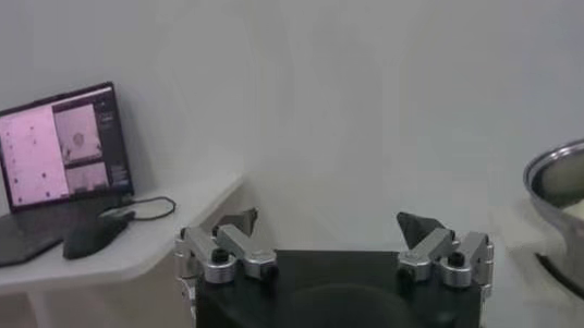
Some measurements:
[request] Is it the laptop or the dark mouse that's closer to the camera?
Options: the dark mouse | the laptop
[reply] the dark mouse
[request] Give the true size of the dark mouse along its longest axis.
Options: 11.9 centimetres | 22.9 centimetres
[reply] 11.9 centimetres
